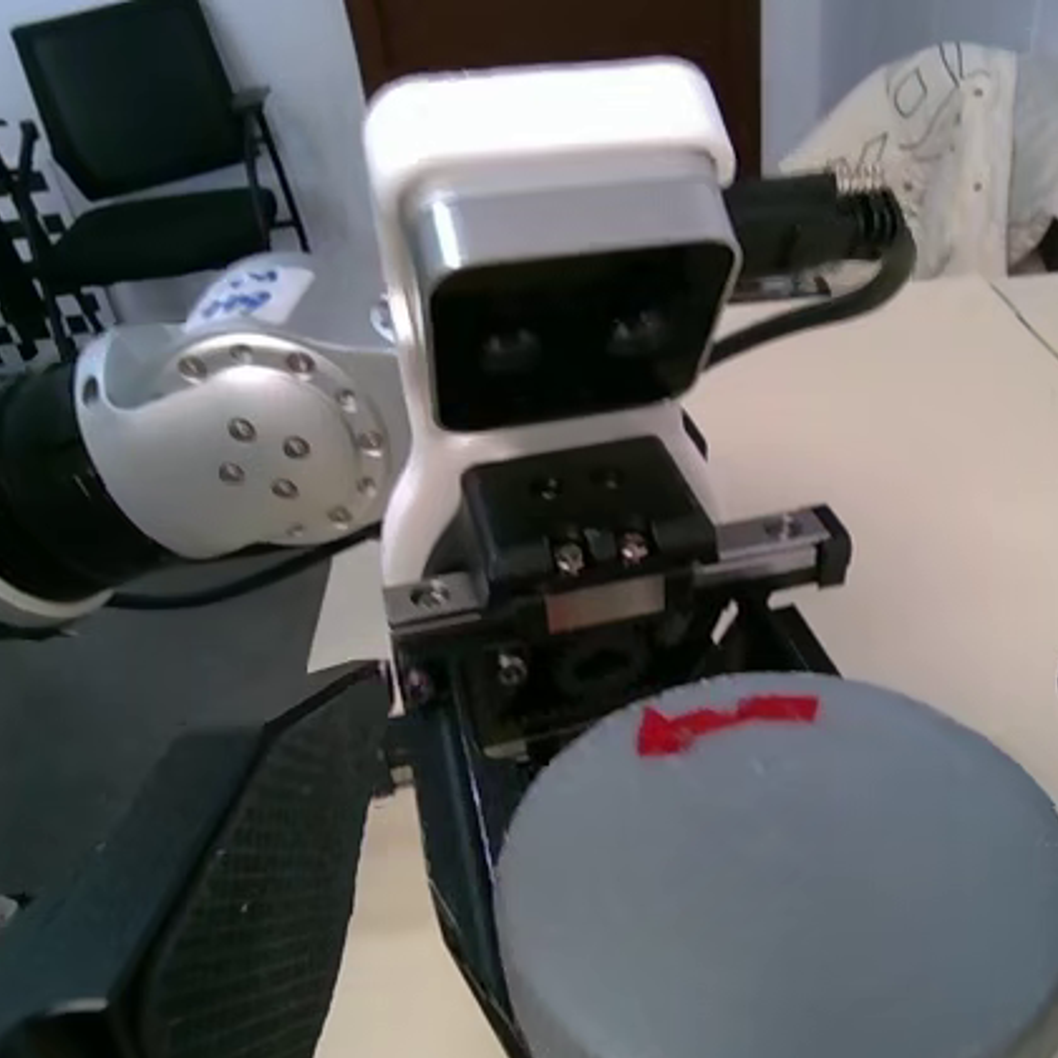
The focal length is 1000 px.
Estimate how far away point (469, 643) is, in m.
0.147
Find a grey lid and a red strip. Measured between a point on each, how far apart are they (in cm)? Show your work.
Grey lid: pixel (797, 943), depth ≈ 7.3 cm
Red strip: pixel (666, 736), depth ≈ 9.2 cm
Offset across the image ≈ 1.6 cm
Depth offset = 9.2 − 7.3 = 1.9 cm
Straight-line distance = √(offset across the image² + depth offset²) = √(1.6² + 1.9²) = 2.5 cm
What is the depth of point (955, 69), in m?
1.284
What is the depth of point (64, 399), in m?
0.220
